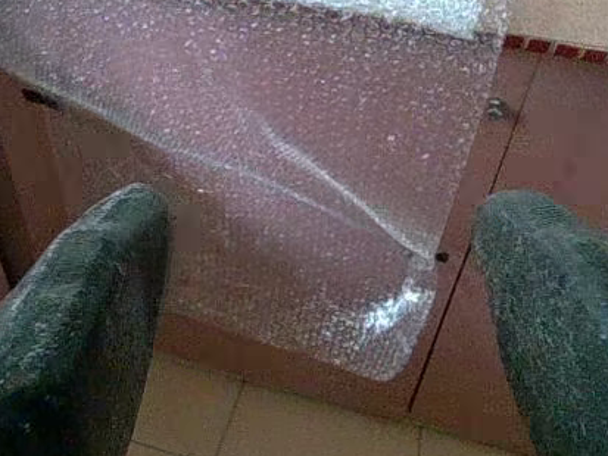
Compute the depth of the point at (x=386, y=161) in camera coordinates. In centimetres, please. Use a full sentence. The distance from the camera to the point at (x=386, y=161) comes out to 50.6 centimeters.
Can you tell how far the point at (x=28, y=324) is from the camera in centimetres? Use a full sentence. The point at (x=28, y=324) appears at a camera distance of 6.4 centimeters.
From this vantage point, how far off is the point at (x=18, y=389) in centimetres? Use a full sentence. The point at (x=18, y=389) has a depth from the camera of 5.7 centimeters.
Now find how far the point at (x=386, y=161) is from the point at (x=158, y=49). In centimetres, please. Use a full sentence. The real-world distance between the point at (x=158, y=49) and the point at (x=386, y=161) is approximately 21.9 centimeters.
How far from the camera would you say the point at (x=158, y=174) is in centimetres? Use a full sentence. The point at (x=158, y=174) lies at roughly 64.6 centimeters from the camera.
Estimate depth: the point at (x=602, y=287). In centimetres, please. Use a full sentence. The camera is separated from the point at (x=602, y=287) by 7.2 centimeters.
distance camera the point at (x=345, y=424)
In centimetres, please. Use a full sentence. From the viewpoint of this photo, the point at (x=345, y=424) is 95.3 centimeters away.
how far is it the point at (x=602, y=287) to the point at (x=158, y=174)
In centimetres, please. Use a full sentence. Taking depth into account, the point at (x=602, y=287) and the point at (x=158, y=174) are 61.0 centimeters apart.
